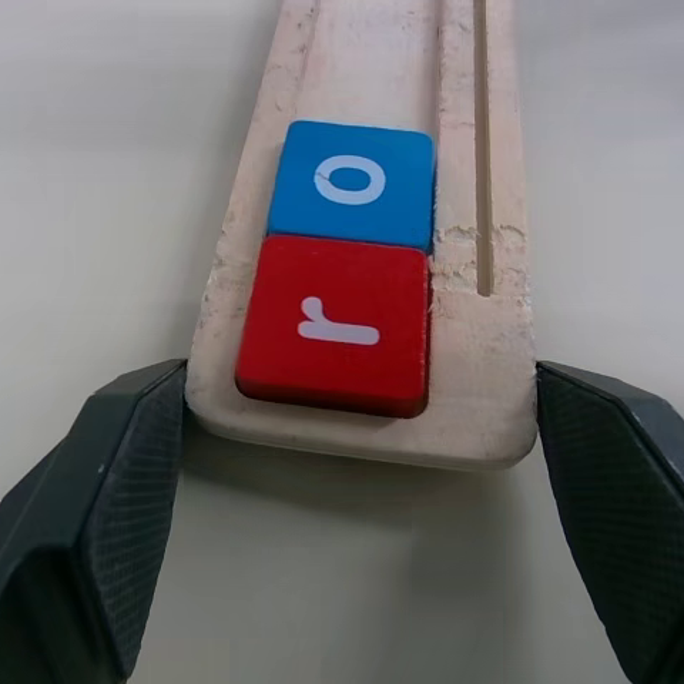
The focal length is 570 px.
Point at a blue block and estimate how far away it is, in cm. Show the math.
Location: (351, 181)
Opposite edges: (276, 174), (432, 192)
Size in the image = √((432 − 276)² + (192 − 174)²) = 157 px
Real size ≈ 3.0 cm
Distance from the camera = focal length × real size ÷ size in the image = 570 × 3.0 ÷ 157 = 10.9 cm
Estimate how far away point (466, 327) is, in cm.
9.8
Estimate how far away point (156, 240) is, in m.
0.126
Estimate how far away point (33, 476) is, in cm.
6.4
